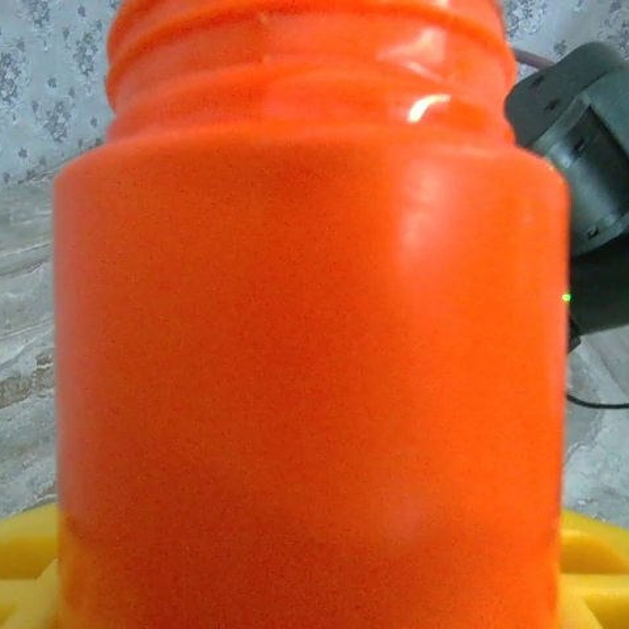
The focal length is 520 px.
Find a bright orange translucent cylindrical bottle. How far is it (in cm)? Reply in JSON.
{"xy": [312, 239], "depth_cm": 4.2}
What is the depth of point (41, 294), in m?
0.45
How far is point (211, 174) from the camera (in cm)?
4.3
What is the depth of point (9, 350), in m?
0.40
